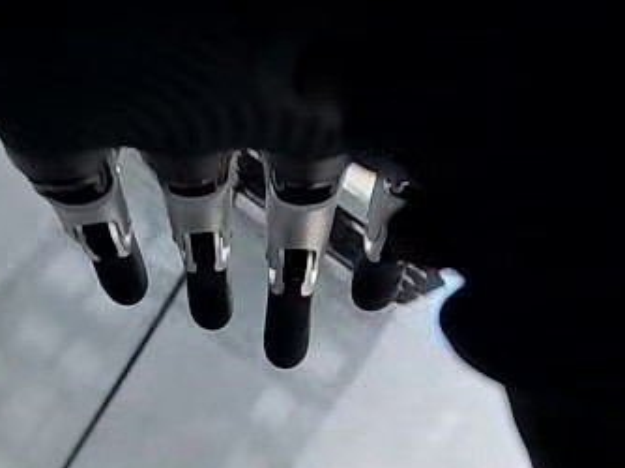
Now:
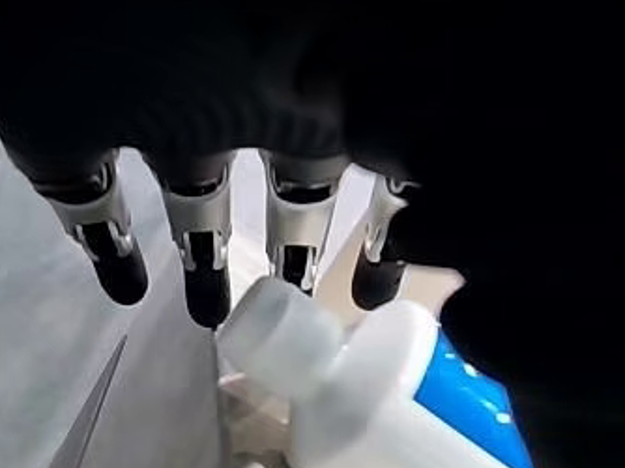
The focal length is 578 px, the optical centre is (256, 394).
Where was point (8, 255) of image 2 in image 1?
out of view
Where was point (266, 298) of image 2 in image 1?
moved
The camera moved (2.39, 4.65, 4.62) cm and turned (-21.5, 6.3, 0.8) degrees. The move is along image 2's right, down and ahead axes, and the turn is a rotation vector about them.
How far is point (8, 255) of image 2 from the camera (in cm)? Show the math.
Match in image 1: out of view, so can't triangulate
Estimated depth ≈ 51.1 cm
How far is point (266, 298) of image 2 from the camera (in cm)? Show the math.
Match in image 1: it moved, so can't triangulate
Estimated depth ≈ 10.6 cm
